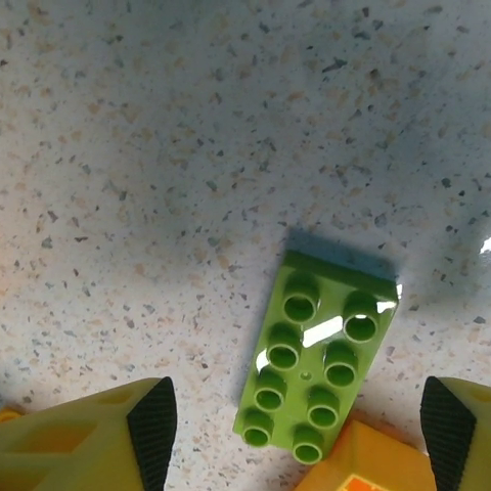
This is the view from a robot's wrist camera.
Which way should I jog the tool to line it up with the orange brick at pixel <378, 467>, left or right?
Right, as far as I can tell.
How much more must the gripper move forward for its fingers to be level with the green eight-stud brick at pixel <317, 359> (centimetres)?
Still 1.7 cm.
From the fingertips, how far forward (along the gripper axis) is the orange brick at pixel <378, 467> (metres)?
I'd say 0.005 m.
